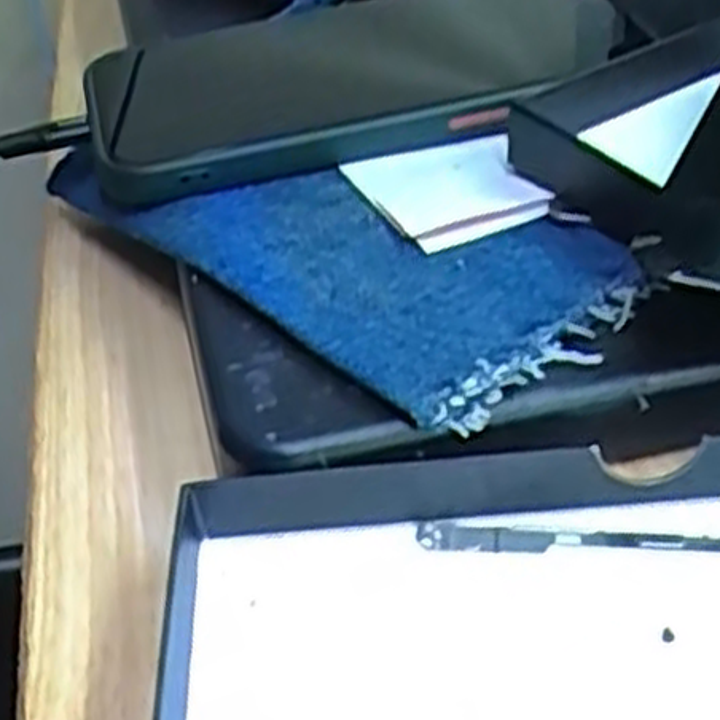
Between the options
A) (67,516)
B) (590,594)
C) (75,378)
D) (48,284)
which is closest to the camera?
(590,594)

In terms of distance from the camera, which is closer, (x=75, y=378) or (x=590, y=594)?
(x=590, y=594)

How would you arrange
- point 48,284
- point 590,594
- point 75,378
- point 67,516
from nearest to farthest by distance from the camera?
point 590,594 → point 67,516 → point 75,378 → point 48,284

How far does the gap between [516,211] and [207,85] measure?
136mm

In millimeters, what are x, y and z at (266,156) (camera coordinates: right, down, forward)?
(-23, -49, 285)

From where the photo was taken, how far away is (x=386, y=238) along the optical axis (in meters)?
0.268

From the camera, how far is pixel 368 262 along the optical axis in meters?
0.262

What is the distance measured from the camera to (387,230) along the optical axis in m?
0.270

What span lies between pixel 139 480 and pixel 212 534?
0.029 m

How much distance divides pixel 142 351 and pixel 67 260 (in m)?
0.048

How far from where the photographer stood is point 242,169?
0.284 meters

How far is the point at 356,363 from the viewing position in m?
0.230

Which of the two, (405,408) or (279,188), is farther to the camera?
(279,188)

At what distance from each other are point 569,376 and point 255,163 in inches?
3.87

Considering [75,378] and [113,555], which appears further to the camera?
[75,378]

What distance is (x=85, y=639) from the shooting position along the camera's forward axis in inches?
8.44

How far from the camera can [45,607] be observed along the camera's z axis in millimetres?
221

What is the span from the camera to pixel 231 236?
0.887 feet

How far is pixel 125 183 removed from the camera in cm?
28.9

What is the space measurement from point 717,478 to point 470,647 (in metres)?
0.058

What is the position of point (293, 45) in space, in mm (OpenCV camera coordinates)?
(-20, -95, 357)

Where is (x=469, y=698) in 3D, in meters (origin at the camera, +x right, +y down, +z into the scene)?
(0.018, 0.056, 0.195)

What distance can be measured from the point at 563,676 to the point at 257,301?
9.8 centimetres
